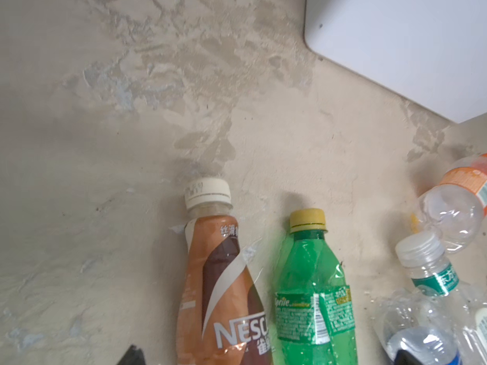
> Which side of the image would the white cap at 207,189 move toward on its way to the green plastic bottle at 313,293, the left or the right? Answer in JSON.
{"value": "right"}
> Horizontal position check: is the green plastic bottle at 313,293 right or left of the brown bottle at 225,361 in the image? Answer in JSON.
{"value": "right"}
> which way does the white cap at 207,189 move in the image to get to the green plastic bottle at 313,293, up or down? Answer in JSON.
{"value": "down"}
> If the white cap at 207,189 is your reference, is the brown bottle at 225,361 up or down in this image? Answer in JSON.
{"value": "down"}
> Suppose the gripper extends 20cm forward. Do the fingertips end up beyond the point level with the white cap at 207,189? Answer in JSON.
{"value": true}
